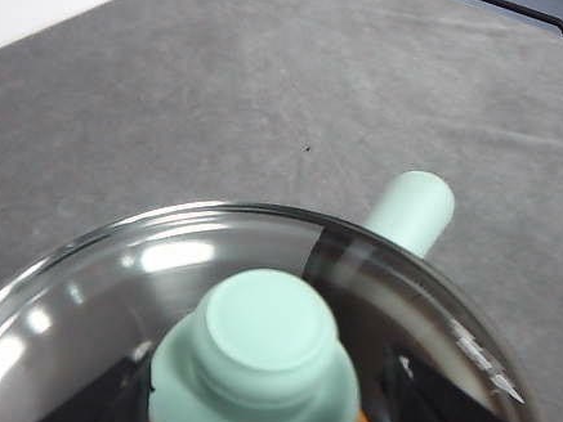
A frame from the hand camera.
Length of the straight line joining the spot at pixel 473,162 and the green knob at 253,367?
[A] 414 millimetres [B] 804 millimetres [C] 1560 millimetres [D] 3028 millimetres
[A]
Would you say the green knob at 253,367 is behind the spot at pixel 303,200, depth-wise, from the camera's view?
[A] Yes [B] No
[B]
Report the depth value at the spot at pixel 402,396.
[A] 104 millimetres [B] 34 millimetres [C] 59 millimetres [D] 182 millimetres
[A]
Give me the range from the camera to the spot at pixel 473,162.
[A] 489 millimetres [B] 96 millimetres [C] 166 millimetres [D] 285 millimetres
[A]
